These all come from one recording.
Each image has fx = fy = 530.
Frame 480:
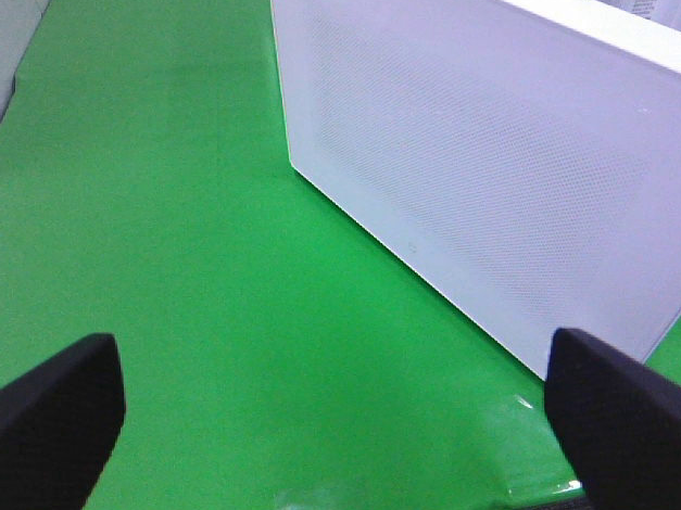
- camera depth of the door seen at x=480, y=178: 33.5 cm
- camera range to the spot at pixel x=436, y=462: 36.2 cm
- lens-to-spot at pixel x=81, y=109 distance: 64.7 cm
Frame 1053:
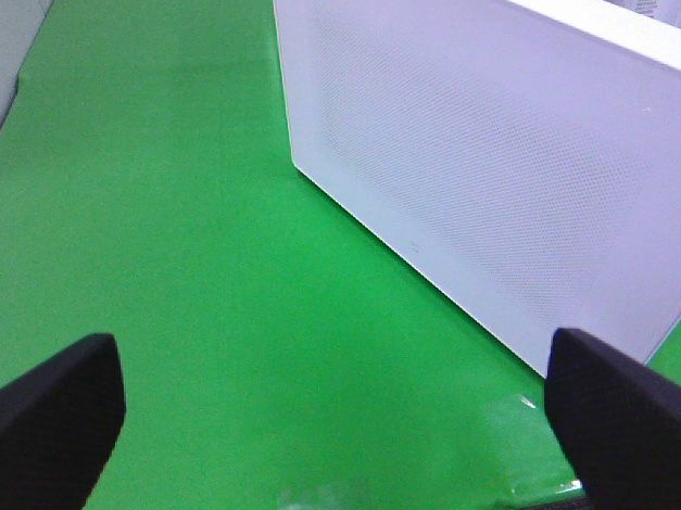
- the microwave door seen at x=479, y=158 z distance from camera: 32.8 cm
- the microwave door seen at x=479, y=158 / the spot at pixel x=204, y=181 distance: 32.1 cm
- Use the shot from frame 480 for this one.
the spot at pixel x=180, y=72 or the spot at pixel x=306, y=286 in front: the spot at pixel x=306, y=286
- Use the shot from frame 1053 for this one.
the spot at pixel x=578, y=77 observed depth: 24.9 cm
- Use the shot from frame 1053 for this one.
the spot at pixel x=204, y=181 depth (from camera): 55.3 cm
